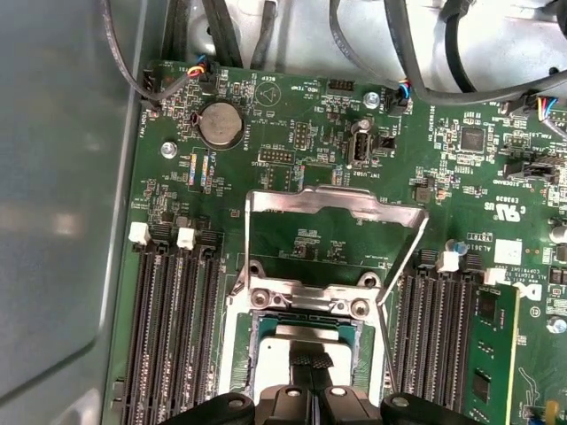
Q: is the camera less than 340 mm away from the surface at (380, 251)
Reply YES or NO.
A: YES
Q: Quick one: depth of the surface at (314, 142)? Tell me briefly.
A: About 170 mm.
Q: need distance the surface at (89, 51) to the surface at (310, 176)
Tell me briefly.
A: Straight line: 102 mm.
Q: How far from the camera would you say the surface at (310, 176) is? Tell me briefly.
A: Close to 169 mm.
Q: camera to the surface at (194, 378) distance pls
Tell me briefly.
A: About 162 mm.
